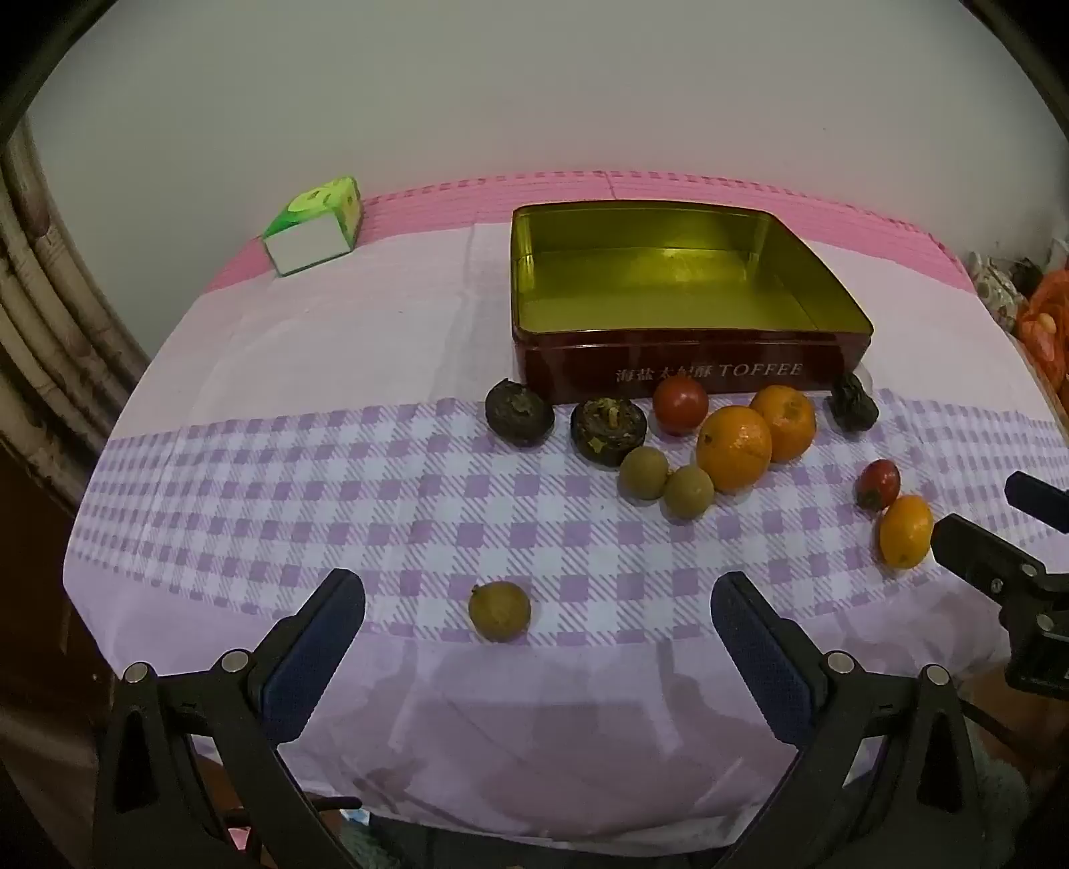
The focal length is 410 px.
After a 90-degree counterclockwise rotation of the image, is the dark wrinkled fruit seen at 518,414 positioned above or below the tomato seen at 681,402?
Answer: below
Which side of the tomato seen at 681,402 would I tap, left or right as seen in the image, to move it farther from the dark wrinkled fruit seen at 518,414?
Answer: left
